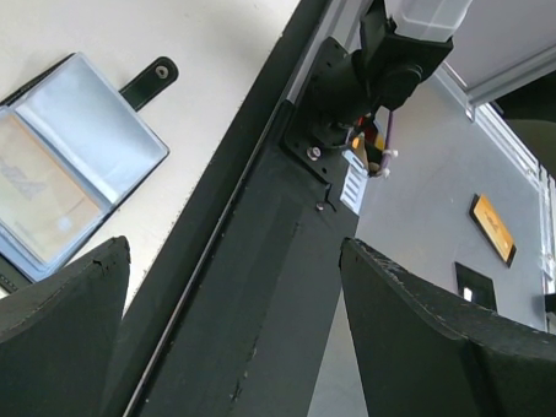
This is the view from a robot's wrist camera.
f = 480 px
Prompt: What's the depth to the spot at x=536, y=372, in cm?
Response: 5.5

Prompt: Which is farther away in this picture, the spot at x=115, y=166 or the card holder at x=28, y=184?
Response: spot at x=115, y=166

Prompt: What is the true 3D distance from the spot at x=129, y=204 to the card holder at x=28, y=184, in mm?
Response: 72

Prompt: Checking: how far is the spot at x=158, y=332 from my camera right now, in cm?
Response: 32.8

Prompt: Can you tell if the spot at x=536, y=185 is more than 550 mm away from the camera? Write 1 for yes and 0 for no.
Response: 1

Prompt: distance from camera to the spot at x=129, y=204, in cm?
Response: 33.9

